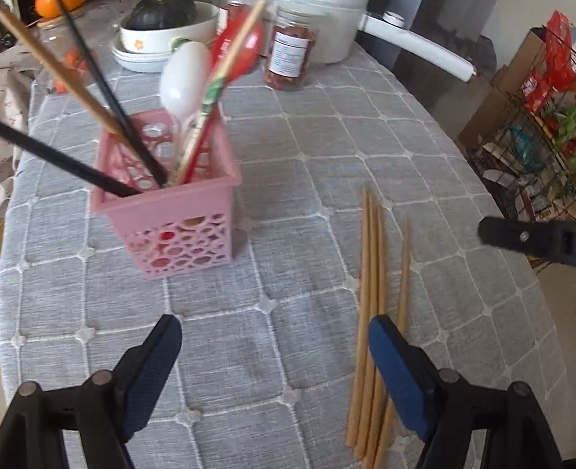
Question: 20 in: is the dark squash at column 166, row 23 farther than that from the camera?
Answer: Nope.

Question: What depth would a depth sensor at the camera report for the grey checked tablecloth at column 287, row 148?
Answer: About 11.4 in.

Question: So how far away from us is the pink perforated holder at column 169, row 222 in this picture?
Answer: About 5.7 in.

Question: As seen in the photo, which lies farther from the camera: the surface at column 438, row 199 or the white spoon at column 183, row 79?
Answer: The surface at column 438, row 199.

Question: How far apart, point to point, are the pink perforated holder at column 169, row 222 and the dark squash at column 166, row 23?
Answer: About 12.6 in.

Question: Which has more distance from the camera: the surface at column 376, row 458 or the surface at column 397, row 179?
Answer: The surface at column 397, row 179.

